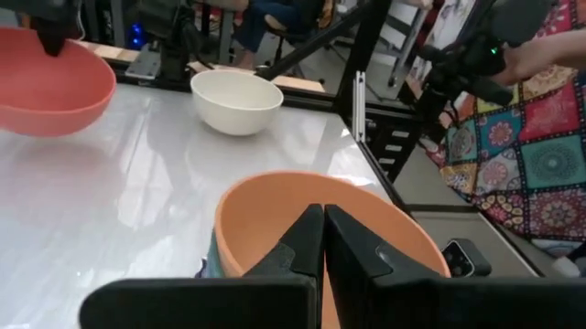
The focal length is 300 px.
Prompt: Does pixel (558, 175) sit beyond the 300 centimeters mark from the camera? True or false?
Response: False.

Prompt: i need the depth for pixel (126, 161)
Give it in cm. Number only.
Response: 39

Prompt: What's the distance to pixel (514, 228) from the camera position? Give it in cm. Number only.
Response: 206

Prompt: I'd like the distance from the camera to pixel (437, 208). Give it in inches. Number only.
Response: 82

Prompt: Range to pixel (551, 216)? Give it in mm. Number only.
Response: 1892

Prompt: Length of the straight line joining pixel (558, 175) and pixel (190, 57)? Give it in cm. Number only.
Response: 229

